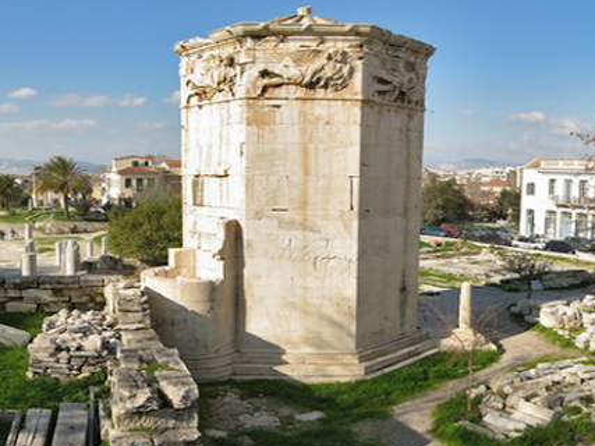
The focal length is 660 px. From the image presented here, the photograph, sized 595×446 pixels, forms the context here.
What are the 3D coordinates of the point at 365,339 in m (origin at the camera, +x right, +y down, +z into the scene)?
(1.21, 2.07, 11.90)

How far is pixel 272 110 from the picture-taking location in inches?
441

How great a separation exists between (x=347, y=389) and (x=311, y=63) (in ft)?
17.9

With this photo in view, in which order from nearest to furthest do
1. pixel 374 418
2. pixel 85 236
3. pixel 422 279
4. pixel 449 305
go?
pixel 374 418 < pixel 449 305 < pixel 422 279 < pixel 85 236

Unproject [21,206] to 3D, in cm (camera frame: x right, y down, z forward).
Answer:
(-2744, -161, 6412)

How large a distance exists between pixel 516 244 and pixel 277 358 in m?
32.4

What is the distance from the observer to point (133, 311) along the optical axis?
10.3 meters

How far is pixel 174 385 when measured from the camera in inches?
265

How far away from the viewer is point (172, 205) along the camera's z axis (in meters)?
28.9

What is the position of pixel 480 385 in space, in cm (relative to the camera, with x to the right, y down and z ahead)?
(297, 265, 1106)

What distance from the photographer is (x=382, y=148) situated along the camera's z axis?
11969 millimetres

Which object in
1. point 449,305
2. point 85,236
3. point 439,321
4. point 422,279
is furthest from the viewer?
point 85,236

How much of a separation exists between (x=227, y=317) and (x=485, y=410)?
14.5 feet

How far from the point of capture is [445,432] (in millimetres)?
9083

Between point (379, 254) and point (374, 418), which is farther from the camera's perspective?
point (379, 254)

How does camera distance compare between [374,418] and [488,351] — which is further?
[488,351]

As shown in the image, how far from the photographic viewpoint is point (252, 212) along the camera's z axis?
11.3 metres

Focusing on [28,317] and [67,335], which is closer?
[67,335]

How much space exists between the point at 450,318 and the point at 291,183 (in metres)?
6.02

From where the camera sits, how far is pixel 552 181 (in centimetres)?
4790

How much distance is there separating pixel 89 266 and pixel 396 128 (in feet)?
38.2

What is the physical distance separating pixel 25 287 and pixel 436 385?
802 cm

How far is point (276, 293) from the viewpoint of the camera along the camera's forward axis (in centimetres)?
1148
